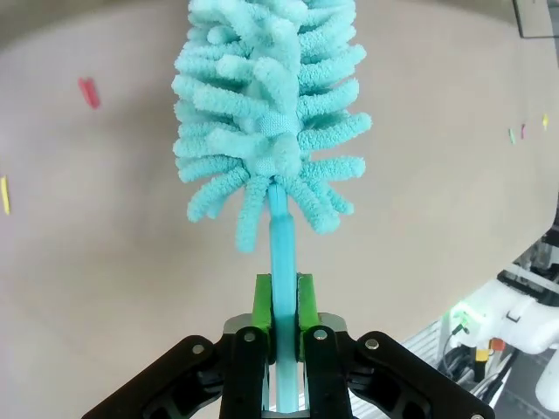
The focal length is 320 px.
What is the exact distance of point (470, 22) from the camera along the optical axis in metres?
0.306

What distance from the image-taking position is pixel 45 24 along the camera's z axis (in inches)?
6.19

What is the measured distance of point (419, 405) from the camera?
0.257 feet

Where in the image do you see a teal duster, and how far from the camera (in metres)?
(266, 121), 0.106 metres

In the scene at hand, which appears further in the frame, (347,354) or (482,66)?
(482,66)

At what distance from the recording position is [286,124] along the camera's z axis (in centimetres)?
10.8

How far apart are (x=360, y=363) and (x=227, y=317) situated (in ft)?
0.657

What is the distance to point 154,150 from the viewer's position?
0.219 m

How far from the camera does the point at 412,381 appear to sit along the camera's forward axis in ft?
0.275

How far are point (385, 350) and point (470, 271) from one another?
412mm

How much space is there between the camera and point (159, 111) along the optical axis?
0.700 ft

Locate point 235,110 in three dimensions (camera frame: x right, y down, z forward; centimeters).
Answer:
(-1.5, -3.5, 10.3)

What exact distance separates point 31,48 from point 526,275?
7.074 ft

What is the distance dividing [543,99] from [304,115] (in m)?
0.604

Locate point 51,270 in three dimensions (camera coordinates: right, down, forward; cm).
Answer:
(-18.5, 4.5, 20.7)

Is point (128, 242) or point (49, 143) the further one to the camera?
point (128, 242)

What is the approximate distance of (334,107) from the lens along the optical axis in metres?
0.116
